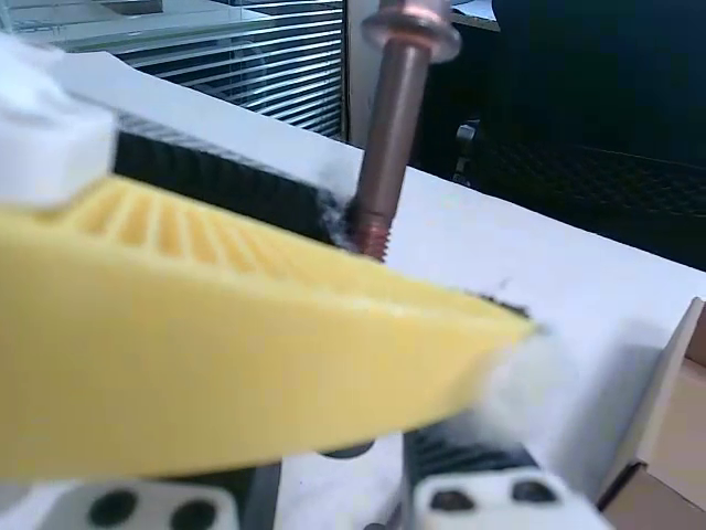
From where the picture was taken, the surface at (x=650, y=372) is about 30 cm away.
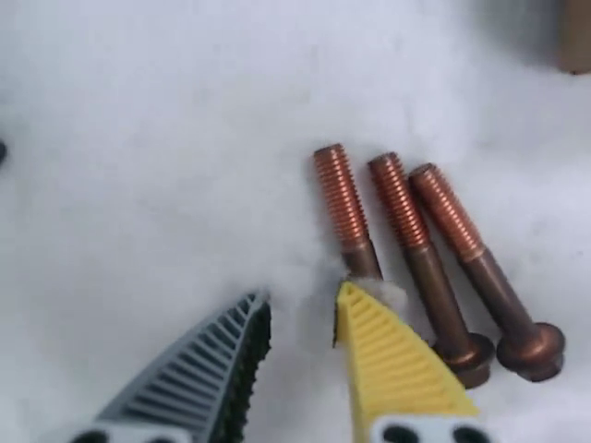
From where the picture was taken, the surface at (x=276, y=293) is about 13 cm away.
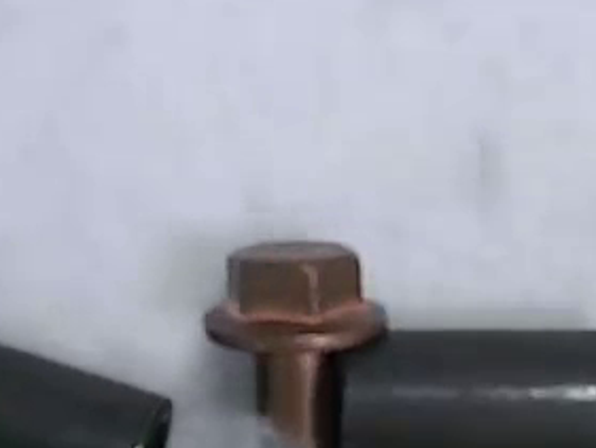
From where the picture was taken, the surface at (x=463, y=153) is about 12 cm away.
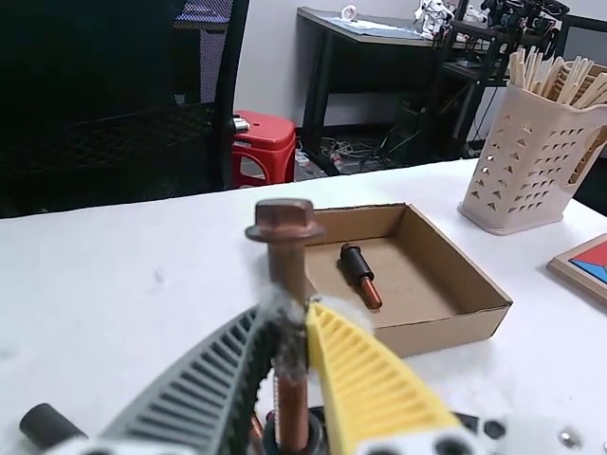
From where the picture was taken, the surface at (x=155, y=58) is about 71 cm away.
